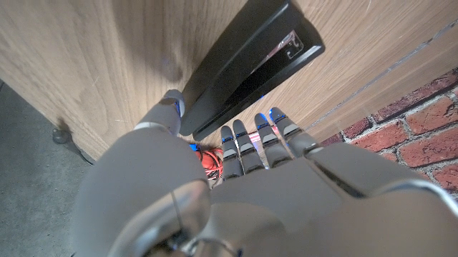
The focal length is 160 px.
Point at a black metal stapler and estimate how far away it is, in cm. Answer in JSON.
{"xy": [247, 66], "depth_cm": 11.9}
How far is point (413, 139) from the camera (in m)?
0.43
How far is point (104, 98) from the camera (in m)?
0.15
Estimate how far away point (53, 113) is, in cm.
14.3
